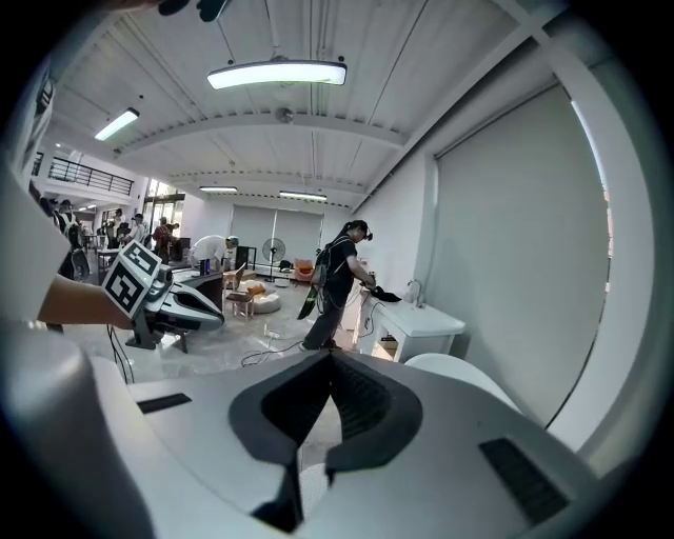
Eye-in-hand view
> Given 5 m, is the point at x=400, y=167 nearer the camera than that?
Yes
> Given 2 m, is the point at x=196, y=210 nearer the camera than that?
No
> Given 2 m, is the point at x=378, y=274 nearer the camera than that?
No
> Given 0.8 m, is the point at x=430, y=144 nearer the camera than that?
No
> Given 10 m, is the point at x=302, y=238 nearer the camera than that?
Yes
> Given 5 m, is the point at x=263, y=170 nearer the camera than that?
Yes
